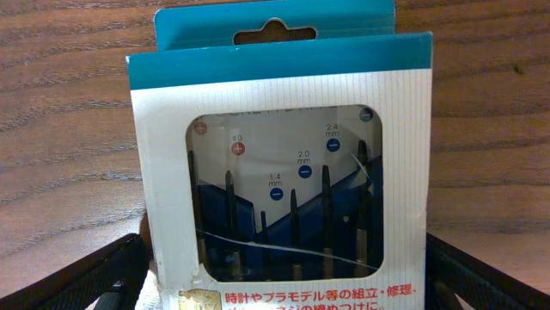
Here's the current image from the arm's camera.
What is the distance between the camera and the spot at (53, 184)? 9.6cm
Could you estimate how far the blue-and-white screwdriver box located at (284, 155) is from the camera? 7.6cm
how far is the spot at (53, 184) from the blue-and-white screwdriver box located at (284, 155) in real life 8.2cm
Tell me the distance from the viewpoint to the spot at (403, 112). 6.7cm
How far apart, point to point, are the spot at (375, 128) and the spot at (107, 160)? 8.6cm
